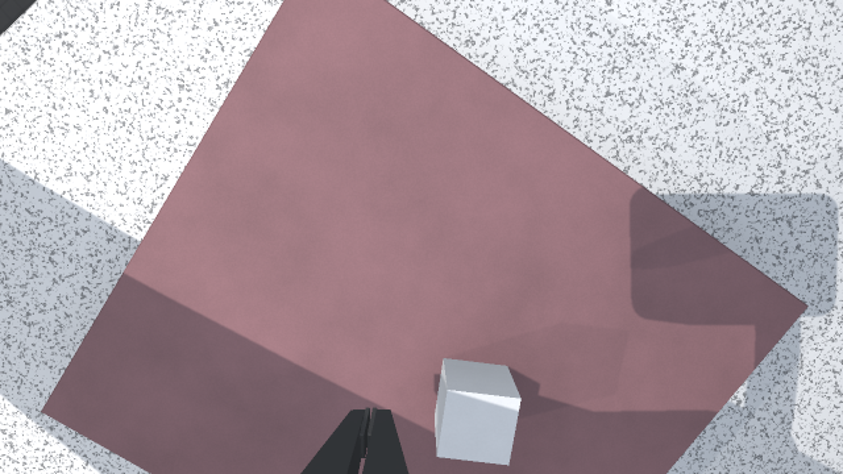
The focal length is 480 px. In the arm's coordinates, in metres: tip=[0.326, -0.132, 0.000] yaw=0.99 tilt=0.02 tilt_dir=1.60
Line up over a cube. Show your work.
Cube: pixel (476, 412)
Going straight down, the gripper lands at: (384, 343)
Offset right in the picture ≈ 0.038 m
Offset up in the picture ≈ -0.017 m
Picture right, in the arm's axes = (cos(yaw), sin(yaw)) = (cos(0.99), sin(0.99)) = (0.549, 0.836)
Picture up, in the arm's axes = (-sin(yaw), cos(yaw)) = (-0.836, 0.549)
Move = offset right × picture right + offset up × picture up = 0.038 × (0.549, 0.836) + (-0.017) × (-0.836, 0.549) = (0.035, 0.022) m
Target = tip + move = (0.326, -0.132) + (0.035, 0.022) = (0.361, -0.110) m
Length of the move = √(0.035² + 0.022²) = 0.041 m
Lined up before moving (within 0.02 m)? 0.041 ≥ 0.02, so no
